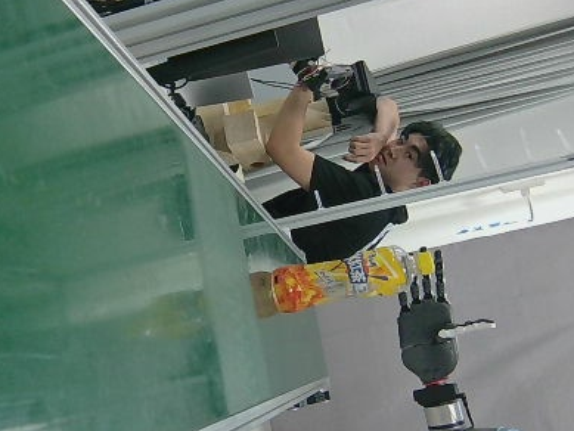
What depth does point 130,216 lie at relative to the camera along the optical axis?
0.413 meters

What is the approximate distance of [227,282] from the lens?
688 mm

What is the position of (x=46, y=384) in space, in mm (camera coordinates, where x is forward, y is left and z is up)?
(263, 96, -67)

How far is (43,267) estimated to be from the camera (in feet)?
0.923

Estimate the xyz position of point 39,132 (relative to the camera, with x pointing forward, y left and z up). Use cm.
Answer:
(30.8, 11.4, 3.9)

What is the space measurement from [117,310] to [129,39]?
382 mm

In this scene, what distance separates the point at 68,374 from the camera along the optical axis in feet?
0.933

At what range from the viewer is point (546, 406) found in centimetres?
165.4

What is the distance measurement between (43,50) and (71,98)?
0.106 feet

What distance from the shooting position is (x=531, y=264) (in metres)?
1.719

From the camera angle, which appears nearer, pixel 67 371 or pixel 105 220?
pixel 67 371

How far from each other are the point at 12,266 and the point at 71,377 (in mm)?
61

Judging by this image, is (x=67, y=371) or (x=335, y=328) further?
(x=335, y=328)

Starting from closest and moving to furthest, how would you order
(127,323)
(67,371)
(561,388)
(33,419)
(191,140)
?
(33,419) → (67,371) → (127,323) → (191,140) → (561,388)

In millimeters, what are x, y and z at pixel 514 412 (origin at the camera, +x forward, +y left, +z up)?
(1665, -542, -473)

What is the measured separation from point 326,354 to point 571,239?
25.87 inches

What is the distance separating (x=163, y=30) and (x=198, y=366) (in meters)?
0.337

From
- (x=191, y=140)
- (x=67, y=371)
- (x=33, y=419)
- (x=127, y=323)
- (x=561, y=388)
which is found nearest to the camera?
(x=33, y=419)

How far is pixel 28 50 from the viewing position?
0.315m

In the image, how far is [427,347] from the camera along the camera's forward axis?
1384 mm

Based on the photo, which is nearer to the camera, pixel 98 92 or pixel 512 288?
pixel 98 92

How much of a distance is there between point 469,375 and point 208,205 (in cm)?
121.8

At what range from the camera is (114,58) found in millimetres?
444
